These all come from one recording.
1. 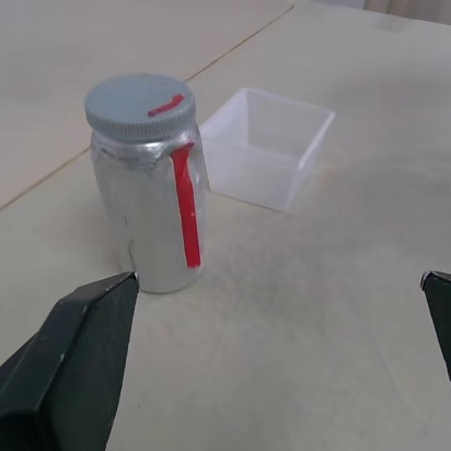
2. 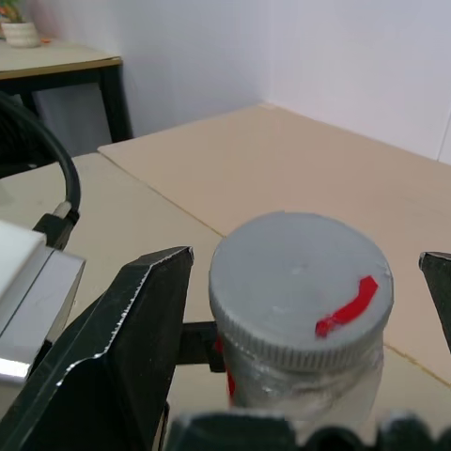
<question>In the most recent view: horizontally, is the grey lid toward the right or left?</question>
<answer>right</answer>
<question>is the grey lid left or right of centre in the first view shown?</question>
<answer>left</answer>
